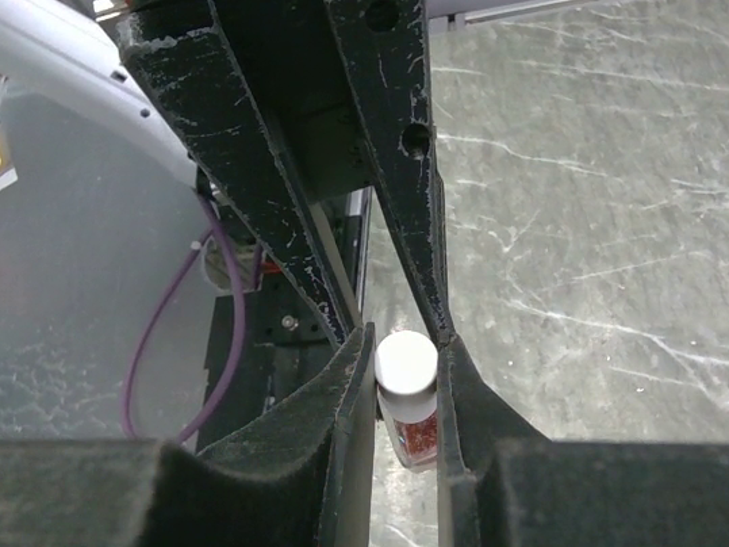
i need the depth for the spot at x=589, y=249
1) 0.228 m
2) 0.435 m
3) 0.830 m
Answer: 2)
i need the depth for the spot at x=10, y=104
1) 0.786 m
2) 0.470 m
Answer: 1)
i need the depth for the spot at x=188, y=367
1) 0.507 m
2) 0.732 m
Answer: 1)
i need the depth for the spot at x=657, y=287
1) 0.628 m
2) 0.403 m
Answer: 2)
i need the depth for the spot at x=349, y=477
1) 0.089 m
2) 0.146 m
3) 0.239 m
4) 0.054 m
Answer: 1)
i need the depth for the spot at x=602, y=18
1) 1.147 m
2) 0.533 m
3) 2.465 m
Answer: 2)
